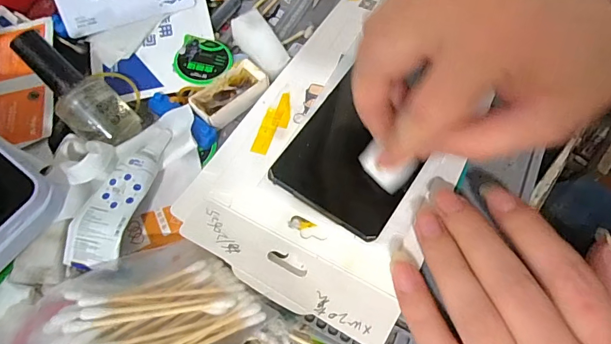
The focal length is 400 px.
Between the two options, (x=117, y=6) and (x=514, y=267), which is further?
(x=117, y=6)

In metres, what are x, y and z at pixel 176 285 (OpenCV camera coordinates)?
(-0.062, 0.055, 0.193)

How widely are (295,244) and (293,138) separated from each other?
6.5 centimetres

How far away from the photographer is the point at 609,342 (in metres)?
0.157

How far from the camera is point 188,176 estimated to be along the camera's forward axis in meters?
0.234

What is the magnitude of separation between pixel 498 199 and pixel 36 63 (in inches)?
10.15

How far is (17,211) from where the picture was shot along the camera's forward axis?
0.188m

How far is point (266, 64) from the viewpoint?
264 mm

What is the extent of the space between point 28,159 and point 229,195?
113 mm

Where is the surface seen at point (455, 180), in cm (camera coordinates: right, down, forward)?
(8.4, 0.5, 22.4)

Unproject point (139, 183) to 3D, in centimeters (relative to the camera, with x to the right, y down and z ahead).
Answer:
(-8.8, 0.6, 21.2)

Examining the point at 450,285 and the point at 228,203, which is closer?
the point at 450,285

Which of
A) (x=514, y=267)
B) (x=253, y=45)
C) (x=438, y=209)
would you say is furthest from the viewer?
(x=253, y=45)

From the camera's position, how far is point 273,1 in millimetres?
304

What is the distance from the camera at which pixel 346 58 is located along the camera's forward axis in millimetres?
263

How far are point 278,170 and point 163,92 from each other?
95 millimetres

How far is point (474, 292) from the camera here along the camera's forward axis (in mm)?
171

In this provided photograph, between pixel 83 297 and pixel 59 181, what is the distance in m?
0.071

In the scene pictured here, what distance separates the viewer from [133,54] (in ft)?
0.873

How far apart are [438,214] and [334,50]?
13.1 cm

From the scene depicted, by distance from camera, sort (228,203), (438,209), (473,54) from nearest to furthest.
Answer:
(473,54) → (438,209) → (228,203)

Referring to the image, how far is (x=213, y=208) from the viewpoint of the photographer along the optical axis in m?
0.222

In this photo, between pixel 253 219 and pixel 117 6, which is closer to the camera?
pixel 253 219
